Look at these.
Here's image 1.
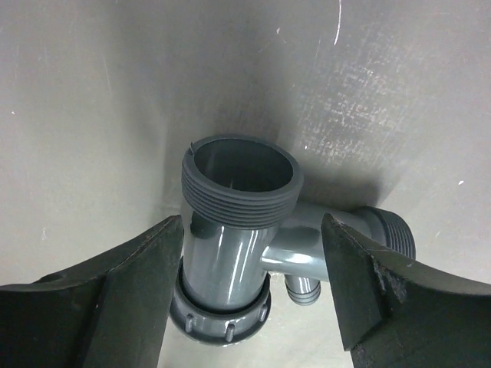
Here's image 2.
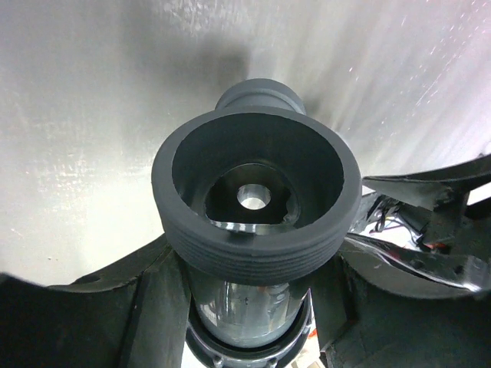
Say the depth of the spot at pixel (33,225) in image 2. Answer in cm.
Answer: I'd estimate 19.0 cm.
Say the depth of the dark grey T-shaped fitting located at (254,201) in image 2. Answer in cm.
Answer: 13.5 cm.
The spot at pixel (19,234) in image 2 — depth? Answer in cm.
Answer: 18.9 cm, roughly.
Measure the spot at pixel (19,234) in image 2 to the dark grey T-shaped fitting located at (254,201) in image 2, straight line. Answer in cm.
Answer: Approximately 16.1 cm.
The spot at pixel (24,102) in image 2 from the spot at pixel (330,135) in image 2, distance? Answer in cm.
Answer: ~14.1 cm
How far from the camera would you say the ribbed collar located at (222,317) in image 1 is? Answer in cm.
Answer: The ribbed collar located at (222,317) in image 1 sits about 16.7 cm away.
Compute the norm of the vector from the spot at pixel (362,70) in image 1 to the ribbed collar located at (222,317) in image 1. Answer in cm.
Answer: Around 14.9 cm, point to point.
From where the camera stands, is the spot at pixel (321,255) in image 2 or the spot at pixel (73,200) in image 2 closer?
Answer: That would be the spot at pixel (321,255) in image 2.
